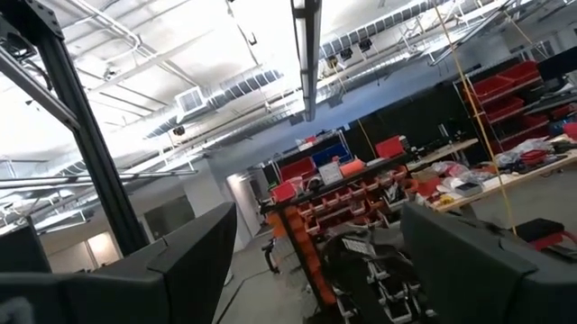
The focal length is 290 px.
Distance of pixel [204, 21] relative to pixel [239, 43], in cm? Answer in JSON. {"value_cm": 61.2}
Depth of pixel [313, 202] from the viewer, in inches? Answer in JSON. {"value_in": 85.1}
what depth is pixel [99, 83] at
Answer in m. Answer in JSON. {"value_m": 2.971}
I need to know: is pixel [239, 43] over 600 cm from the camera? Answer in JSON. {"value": false}
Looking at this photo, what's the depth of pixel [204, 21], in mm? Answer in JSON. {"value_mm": 2770}
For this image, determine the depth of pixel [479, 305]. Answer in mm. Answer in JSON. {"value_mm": 68}
